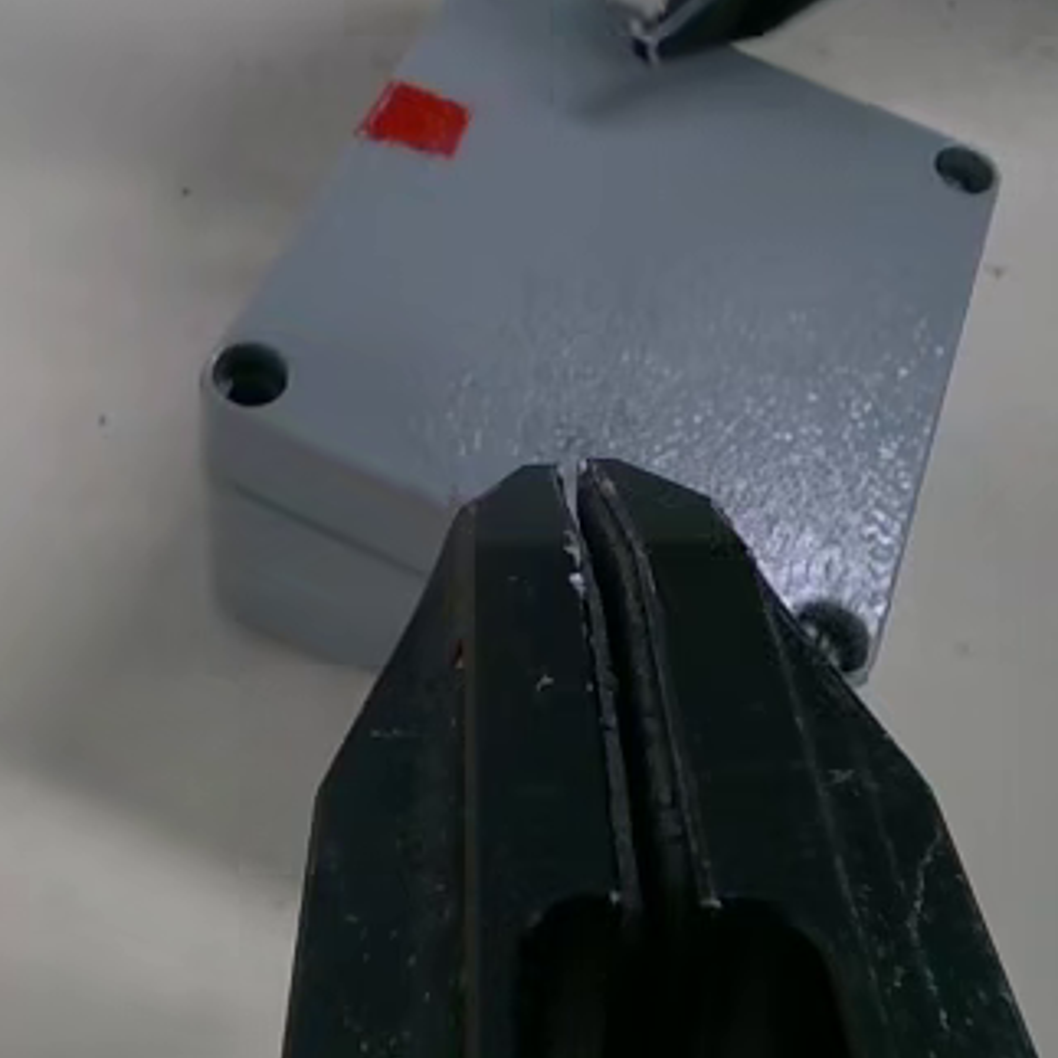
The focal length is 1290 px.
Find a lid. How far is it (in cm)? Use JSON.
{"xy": [660, 286], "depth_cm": 13.9}
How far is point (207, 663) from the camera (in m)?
0.17
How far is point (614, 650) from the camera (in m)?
0.07
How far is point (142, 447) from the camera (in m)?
0.18
